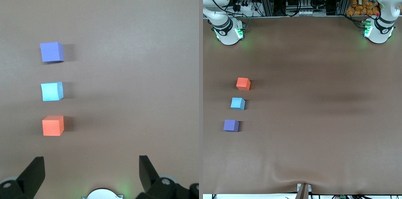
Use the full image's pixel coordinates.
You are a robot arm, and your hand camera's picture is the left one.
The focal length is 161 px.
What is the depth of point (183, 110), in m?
0.62
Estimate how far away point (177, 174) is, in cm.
67.6
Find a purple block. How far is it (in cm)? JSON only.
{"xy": [52, 52], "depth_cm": 52.7}
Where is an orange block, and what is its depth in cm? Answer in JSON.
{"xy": [53, 125], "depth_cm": 58.3}
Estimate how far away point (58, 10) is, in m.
0.56
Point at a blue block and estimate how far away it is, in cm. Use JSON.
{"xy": [52, 91], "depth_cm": 55.1}
